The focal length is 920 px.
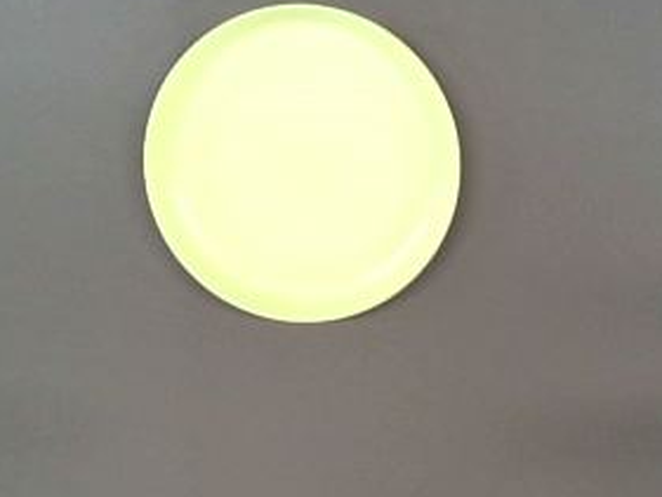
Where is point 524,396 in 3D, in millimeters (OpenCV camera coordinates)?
(123, 95, 570)

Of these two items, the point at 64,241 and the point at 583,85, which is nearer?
the point at 583,85

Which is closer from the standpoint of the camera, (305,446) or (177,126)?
(177,126)

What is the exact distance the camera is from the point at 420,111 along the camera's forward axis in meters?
0.539

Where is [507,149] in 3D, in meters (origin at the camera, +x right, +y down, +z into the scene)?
(0.106, -0.059, 0.546)

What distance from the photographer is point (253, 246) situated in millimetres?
562

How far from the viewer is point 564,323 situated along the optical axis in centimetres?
56.0

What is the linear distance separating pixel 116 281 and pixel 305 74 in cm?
17.3

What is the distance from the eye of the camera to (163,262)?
0.572 m

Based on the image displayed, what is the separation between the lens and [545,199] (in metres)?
0.549

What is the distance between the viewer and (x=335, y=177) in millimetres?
552

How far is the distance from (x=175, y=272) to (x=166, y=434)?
0.107 meters

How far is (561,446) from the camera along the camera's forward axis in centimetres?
57.3

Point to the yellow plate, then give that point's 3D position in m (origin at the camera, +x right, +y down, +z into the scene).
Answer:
(300, 163), at (-0.018, -0.050, 0.552)

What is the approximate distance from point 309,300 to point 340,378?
5.6 cm

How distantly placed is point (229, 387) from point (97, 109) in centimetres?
18.7

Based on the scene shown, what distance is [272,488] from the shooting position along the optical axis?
59.2cm
